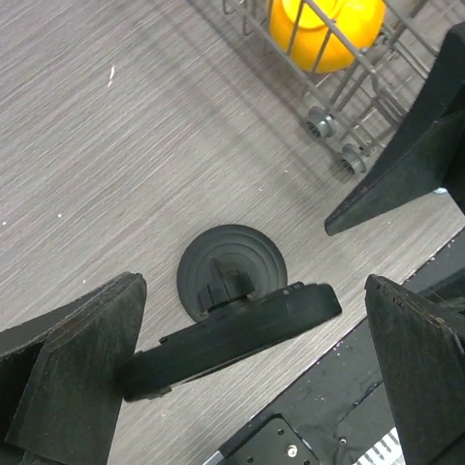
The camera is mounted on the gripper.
Centering the tool tip on the yellow plastic bowl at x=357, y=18 calls for a sideways translation of 3.4in to the right.
Counting only the direction the gripper points, the yellow plastic bowl is ahead of the jaw tips by 10.4in.
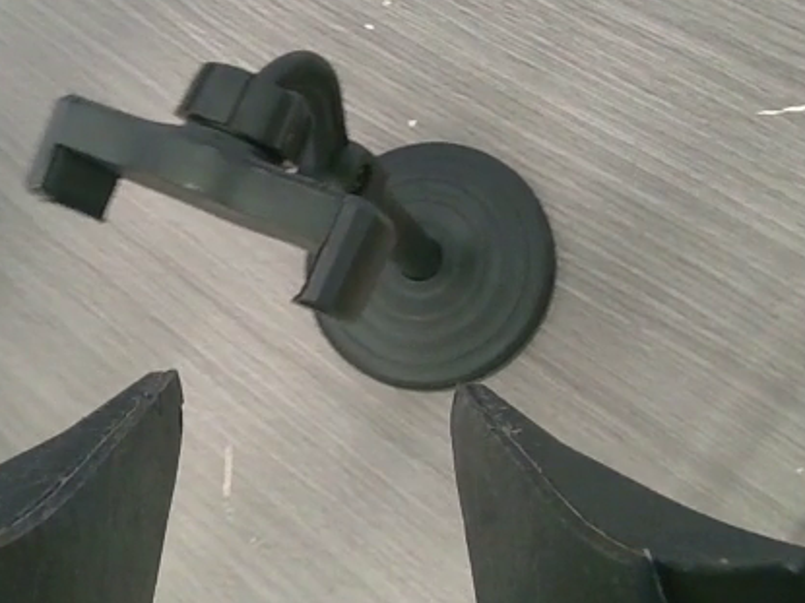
Centering the tool tip on the black round-footed phone stand at x=425, y=239 calls for a sideways translation of 1.6in to the right.
Counting only the direction the gripper points, the black round-footed phone stand at x=425, y=239 is ahead of the jaw tips by 5.4in.
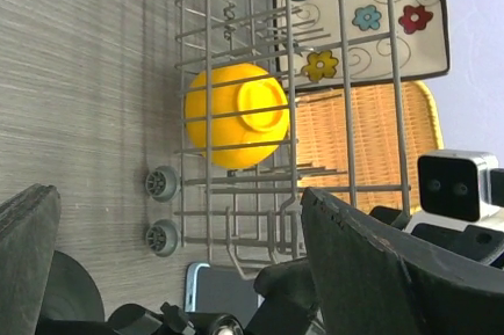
Centering the tool tip on the phone at x=215, y=288 calls for a sideways translation of 1.3in to the right.
Counting only the direction the gripper points, the phone at x=215, y=288 is ahead of the jaw tips by 4.4in.
